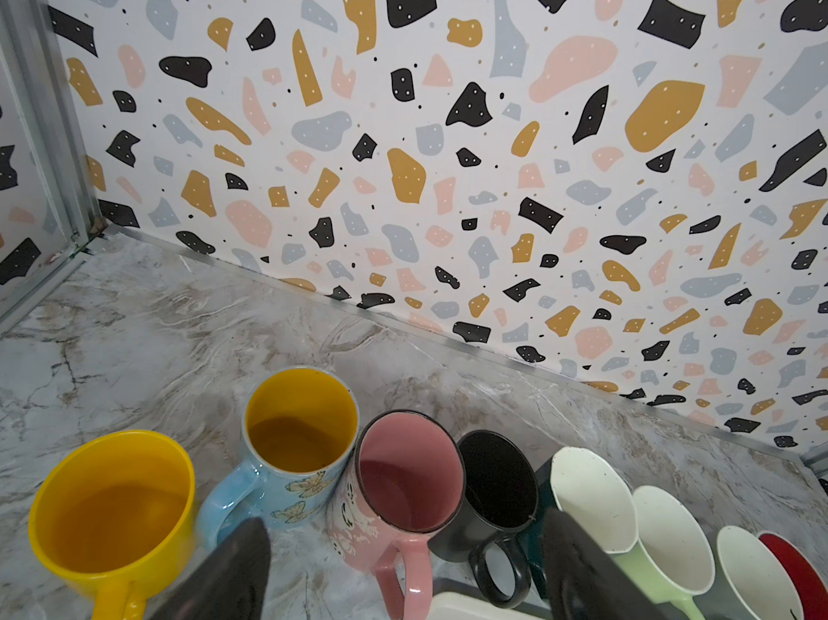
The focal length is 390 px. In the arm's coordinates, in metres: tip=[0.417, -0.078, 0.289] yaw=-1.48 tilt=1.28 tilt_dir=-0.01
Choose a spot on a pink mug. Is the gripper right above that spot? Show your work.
Pink mug: pixel (408, 475)
Where the gripper would land: below the image
Error right in the image: about 0.083 m
Error up in the image: about 0.130 m
Image right, in the arm's axes = (cos(yaw), sin(yaw)) = (cos(-1.48), sin(-1.48)) = (0.091, -0.996)
Image up, in the arm's axes = (-sin(yaw), cos(yaw)) = (0.996, 0.091)
Move = error right * image right + error up * image up = 0.083 * (0.091, -0.996) + 0.130 * (0.996, 0.091) = (0.137, -0.071) m
Target = tip + move = (0.417, -0.078) + (0.137, -0.071) = (0.554, -0.149) m
Length of the move = sqrt(0.137^2 + (-0.071)^2) = 0.154 m
Lined up (within 0.02 m)? 0.154 >= 0.02, so no
